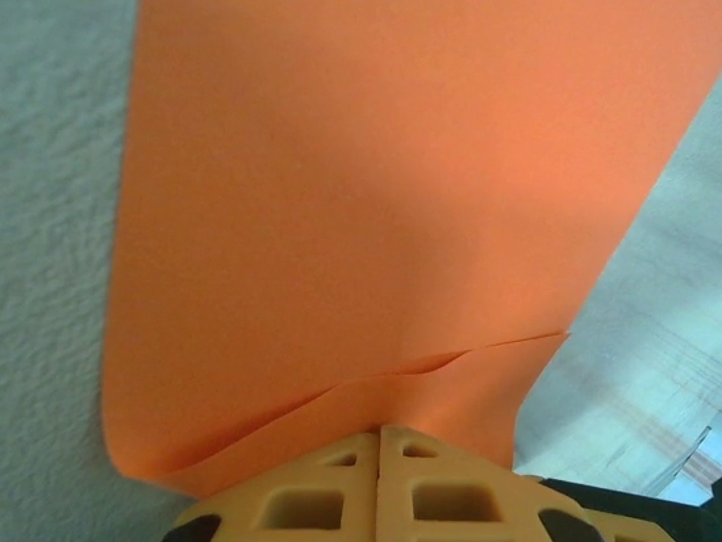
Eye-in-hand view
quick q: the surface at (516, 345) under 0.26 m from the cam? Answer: Yep.
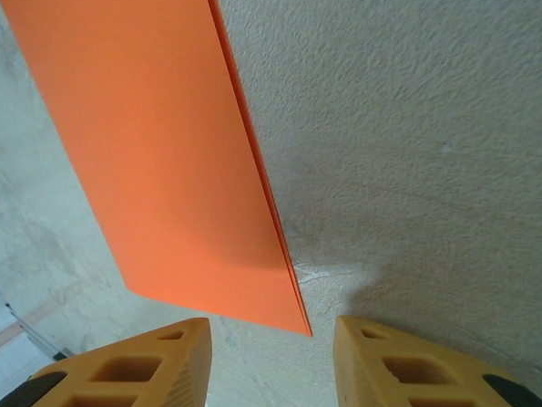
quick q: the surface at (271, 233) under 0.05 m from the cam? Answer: Nope.
